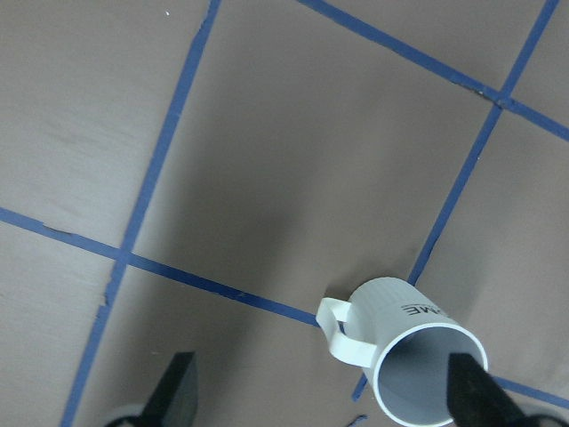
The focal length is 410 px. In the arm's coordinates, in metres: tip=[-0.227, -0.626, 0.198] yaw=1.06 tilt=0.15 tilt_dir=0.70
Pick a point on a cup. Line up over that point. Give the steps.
Cup: at (397, 335)
Spot straight below the gripper: (271, 246)
Error right in the image ≈ 0.076 m
Error up in the image ≈ -0.043 m
Image right, in the arm's axes = (cos(yaw), sin(yaw)) = (cos(1.06), sin(1.06)) = (0.489, 0.872)
Image up, in the arm's axes = (-sin(yaw), cos(yaw)) = (-0.872, 0.489)
Move = error right × image right + error up × image up = 0.076 × (0.489, 0.872) + (-0.043) × (-0.872, 0.489) = (0.075, 0.045) m
Goal = tip + move = (-0.227, -0.626) + (0.075, 0.045) = (-0.152, -0.581) m
Length of the move = √(0.075² + 0.045²) = 0.087 m
Lined up before the move (within 0.02 m)? 0.087 ≥ 0.02, so no
